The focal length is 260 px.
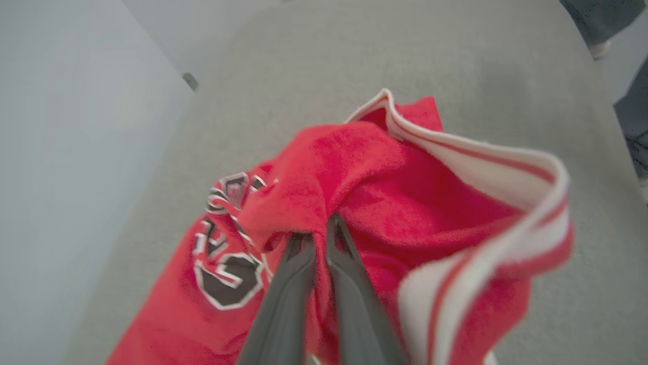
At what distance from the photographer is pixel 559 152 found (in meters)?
0.226

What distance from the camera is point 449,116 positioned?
25.8 centimetres

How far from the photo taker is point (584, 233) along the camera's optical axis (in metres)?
0.190

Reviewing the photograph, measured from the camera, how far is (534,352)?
0.524ft

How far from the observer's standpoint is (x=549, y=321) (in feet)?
0.547

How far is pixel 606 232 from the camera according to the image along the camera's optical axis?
0.621ft

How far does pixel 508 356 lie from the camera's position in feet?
0.529

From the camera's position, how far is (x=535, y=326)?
16.6cm

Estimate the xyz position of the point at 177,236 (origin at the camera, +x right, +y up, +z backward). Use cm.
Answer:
(-15.1, -5.5, -26.5)

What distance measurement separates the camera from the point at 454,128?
0.250 metres
